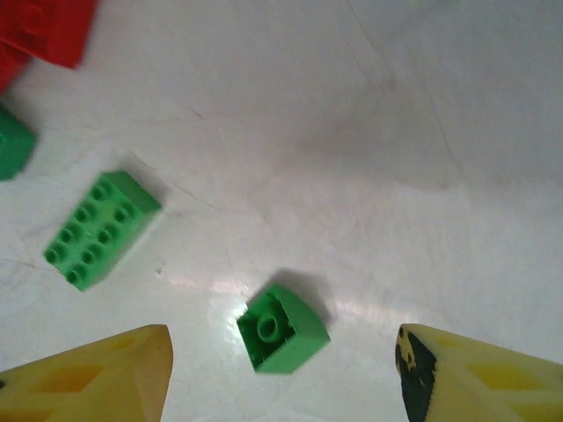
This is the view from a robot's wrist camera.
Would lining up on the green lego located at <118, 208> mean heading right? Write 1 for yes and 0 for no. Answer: 0
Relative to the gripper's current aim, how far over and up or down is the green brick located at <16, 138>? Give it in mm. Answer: left by 143, up by 27
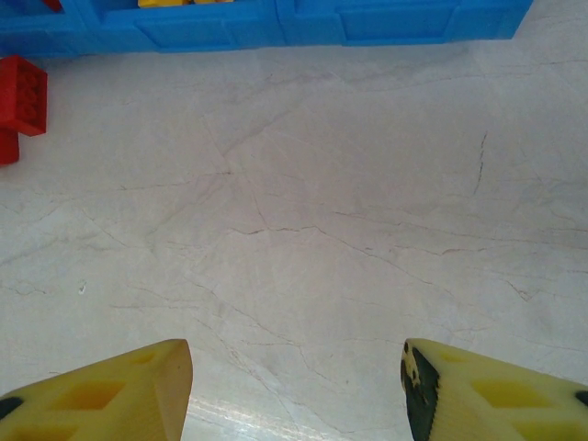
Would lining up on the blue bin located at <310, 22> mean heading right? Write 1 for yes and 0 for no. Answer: 1
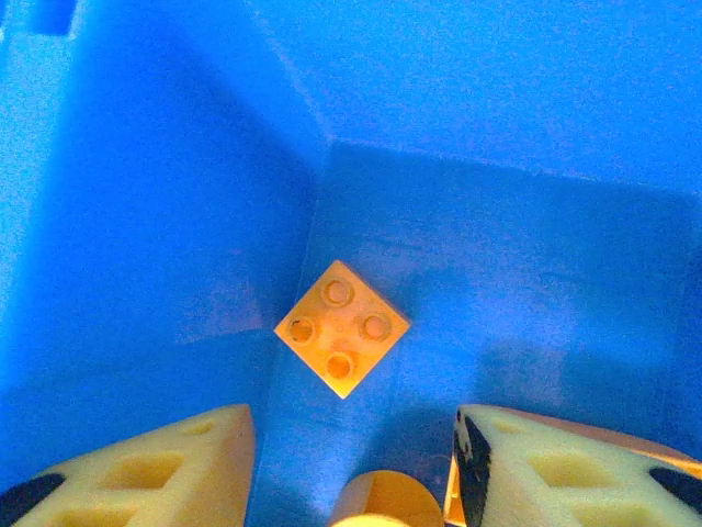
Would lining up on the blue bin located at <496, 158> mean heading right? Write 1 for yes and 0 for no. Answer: 1
